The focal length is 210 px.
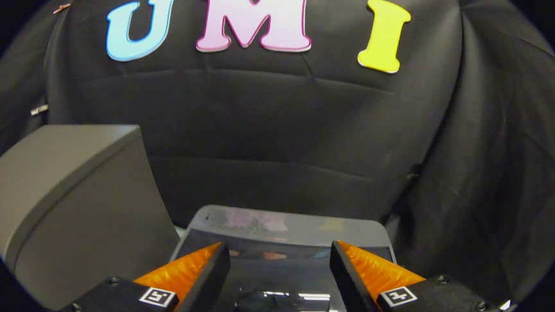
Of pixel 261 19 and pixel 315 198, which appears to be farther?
pixel 315 198

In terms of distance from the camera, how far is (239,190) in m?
0.576

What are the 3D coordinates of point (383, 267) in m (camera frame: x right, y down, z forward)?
(0.063, 0.076, 0.094)

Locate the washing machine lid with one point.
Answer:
[284,284]

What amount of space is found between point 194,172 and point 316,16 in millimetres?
553

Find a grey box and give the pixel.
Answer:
(72, 207)

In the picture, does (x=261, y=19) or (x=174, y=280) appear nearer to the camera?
(x=174, y=280)

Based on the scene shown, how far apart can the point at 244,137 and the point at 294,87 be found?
0.180m

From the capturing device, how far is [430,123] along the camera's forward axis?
0.444 m

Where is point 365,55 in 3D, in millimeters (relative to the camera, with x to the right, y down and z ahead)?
(195, -262, 382)

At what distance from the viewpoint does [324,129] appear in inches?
18.88

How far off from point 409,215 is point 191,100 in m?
0.768

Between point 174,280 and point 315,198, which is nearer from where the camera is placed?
point 174,280

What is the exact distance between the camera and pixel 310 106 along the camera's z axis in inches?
17.89

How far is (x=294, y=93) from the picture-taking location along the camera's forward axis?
0.441 metres

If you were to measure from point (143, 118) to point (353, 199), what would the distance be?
66.1 centimetres

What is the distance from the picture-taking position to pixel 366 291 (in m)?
0.073

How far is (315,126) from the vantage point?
0.477m

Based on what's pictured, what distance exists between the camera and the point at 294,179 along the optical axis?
550 mm
